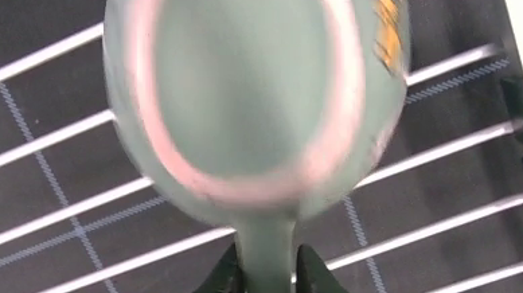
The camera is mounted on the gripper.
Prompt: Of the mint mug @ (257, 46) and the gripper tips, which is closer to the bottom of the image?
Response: the gripper tips

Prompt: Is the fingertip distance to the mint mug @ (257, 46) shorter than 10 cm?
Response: yes

